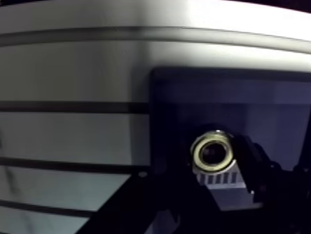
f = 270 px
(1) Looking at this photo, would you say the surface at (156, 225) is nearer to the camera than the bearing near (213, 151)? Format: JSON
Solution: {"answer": false}
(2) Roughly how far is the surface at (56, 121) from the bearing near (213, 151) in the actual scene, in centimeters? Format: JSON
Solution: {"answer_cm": 11.3}
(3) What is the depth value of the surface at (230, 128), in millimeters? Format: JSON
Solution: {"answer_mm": 179}
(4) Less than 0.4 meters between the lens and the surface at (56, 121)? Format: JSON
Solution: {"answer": true}
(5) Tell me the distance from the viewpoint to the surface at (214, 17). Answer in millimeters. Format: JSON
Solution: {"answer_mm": 157}
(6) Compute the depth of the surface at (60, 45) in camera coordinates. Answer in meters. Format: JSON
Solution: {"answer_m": 0.165}
